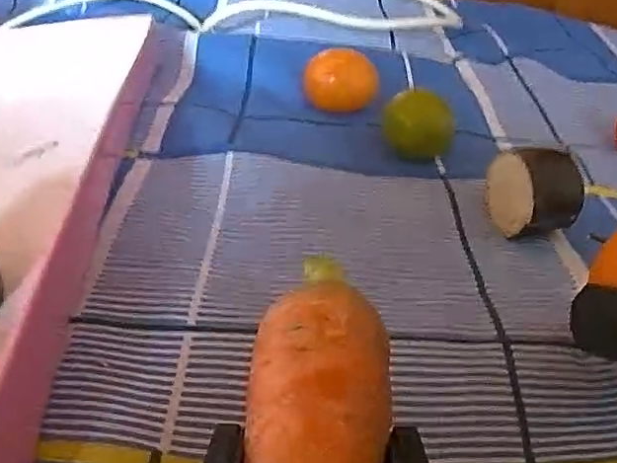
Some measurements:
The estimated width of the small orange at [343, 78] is 1.5 inches.
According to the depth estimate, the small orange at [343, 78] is 11.6 inches from the camera.
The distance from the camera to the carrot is 4.5 inches.
